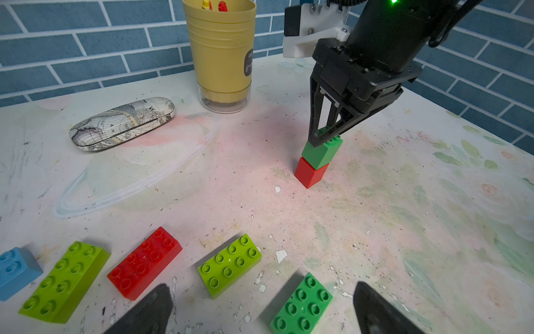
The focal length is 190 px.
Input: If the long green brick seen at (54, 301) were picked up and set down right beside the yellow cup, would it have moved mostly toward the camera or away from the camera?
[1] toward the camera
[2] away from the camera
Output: 2
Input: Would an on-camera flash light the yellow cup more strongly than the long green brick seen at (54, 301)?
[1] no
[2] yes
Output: 1
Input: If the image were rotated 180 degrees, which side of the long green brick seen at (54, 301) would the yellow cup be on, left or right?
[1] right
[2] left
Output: 2
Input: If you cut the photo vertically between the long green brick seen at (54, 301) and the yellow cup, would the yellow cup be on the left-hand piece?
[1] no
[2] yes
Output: 1
